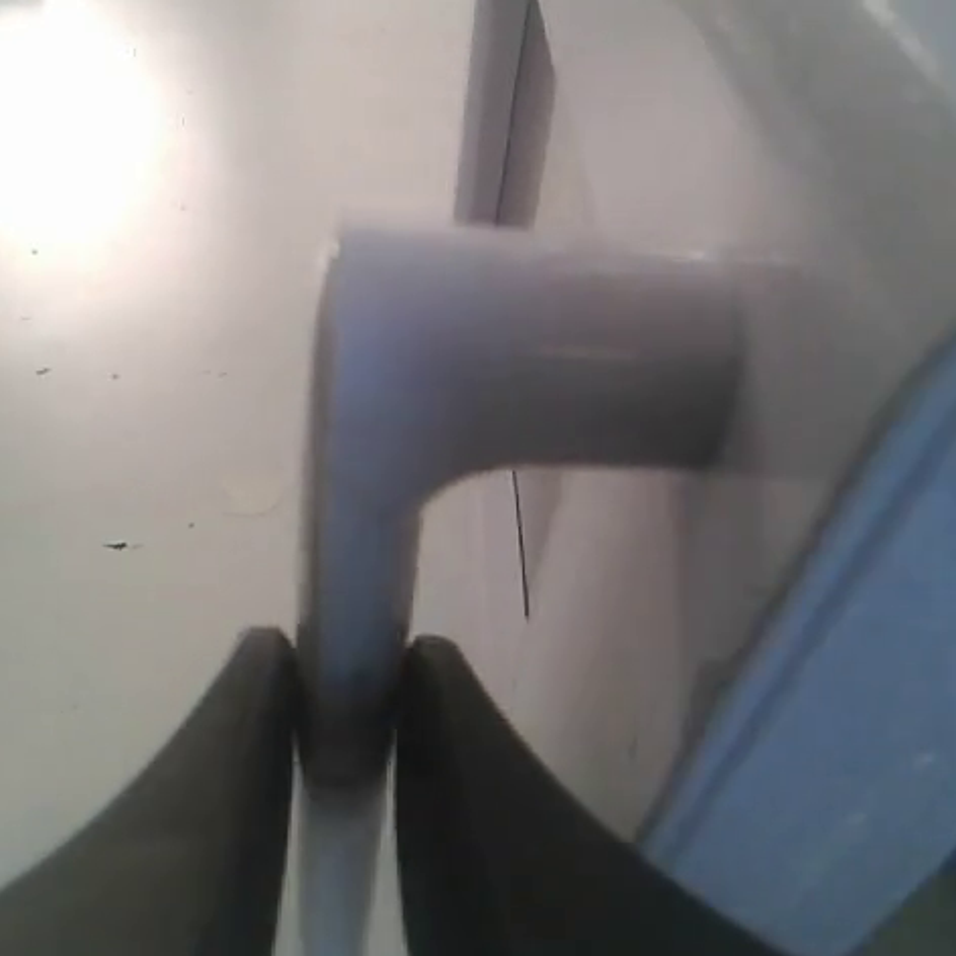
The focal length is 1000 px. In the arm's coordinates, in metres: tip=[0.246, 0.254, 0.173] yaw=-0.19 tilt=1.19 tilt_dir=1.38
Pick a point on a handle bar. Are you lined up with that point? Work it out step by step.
Handle bar: at (359, 588)
Where the gripper would land if lowered straight down: (341, 708)
Offset right in the image: about 0.001 m
Offset up in the image: about 0.000 m
Image right, in the arm's axes = (cos(yaw), sin(yaw)) = (cos(-0.19), sin(-0.19)) = (0.982, -0.189)
Image up, in the arm's axes = (-sin(yaw), cos(yaw)) = (0.189, 0.982)
Move = offset right * image right + offset up * image up = 0.001 * (0.982, -0.189) + 0.000 * (0.189, 0.982) = (0.001, 0.000) m
Goal = tip + move = (0.246, 0.254) + (0.001, 0.000) = (0.247, 0.254) m
Length of the move = sqrt(0.001^2 + 0.000^2) = 0.001 m
Lined up (within 0.02 m)? 0.001 < 0.02, so yes
